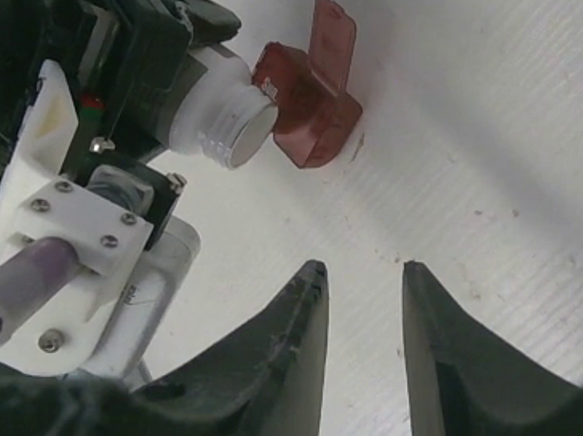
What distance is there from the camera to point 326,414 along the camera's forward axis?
32.3 cm

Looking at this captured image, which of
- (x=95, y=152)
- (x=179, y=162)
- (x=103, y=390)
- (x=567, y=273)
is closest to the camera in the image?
(x=103, y=390)

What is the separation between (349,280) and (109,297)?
0.171 meters

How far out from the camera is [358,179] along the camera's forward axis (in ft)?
0.978

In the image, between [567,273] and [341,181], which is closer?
[567,273]

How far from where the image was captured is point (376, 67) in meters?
0.287

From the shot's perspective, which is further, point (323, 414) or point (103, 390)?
point (323, 414)

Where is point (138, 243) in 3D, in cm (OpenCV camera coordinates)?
(-3.4, 0.6, 14.5)

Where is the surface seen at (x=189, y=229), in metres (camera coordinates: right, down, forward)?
(-0.026, 0.003, 0.166)

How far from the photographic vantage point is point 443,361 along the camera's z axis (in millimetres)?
85

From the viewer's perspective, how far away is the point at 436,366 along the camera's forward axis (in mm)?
84

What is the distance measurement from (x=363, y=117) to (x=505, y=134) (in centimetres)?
7.5

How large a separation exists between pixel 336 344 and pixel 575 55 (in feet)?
0.583

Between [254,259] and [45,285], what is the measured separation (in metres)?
0.233

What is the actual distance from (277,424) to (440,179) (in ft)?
0.687

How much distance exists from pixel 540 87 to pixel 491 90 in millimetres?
21

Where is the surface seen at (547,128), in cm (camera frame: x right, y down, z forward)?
(9.9, -3.5, 23.0)

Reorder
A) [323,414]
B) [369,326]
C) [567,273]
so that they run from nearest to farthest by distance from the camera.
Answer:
1. [567,273]
2. [369,326]
3. [323,414]

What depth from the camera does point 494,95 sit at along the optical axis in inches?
9.64

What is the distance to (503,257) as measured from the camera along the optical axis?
9.70 inches

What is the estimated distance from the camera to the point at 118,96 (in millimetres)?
189

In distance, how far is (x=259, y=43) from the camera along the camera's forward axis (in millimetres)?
342

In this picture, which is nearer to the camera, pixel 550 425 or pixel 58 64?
pixel 550 425
